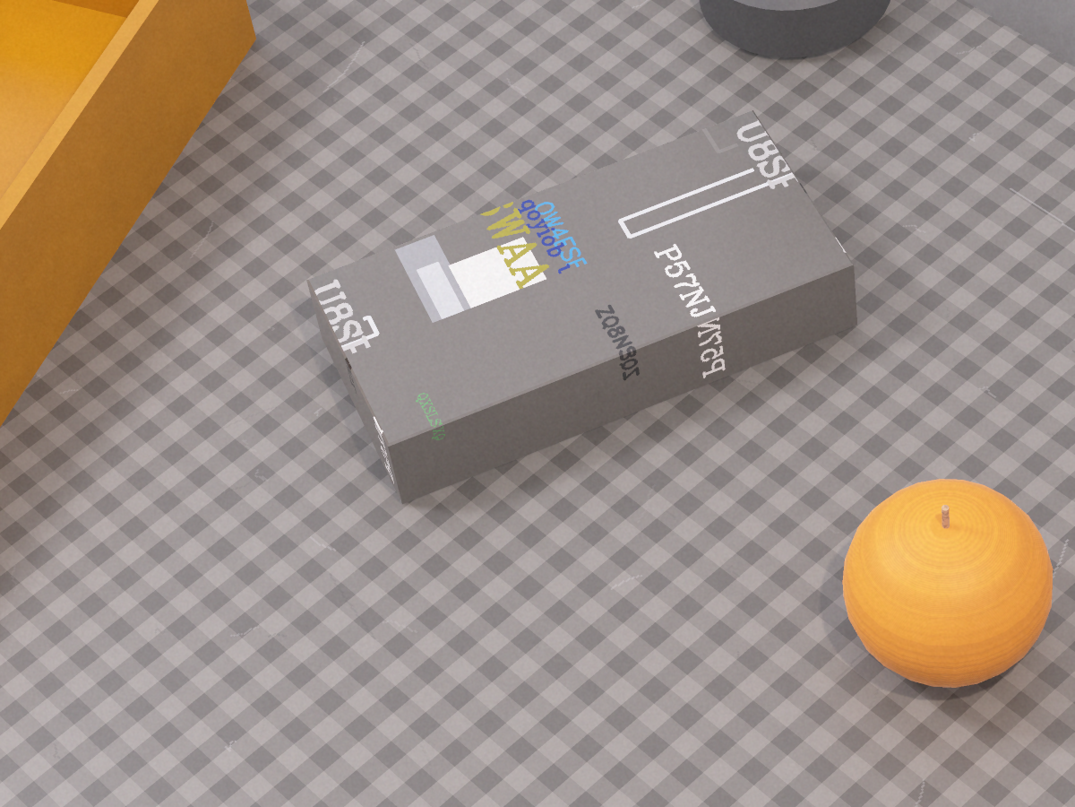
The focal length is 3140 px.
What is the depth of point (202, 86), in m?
1.314
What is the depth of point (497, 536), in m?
1.165
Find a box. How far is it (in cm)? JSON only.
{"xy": [582, 304], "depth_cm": 118.3}
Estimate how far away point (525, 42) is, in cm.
132.7
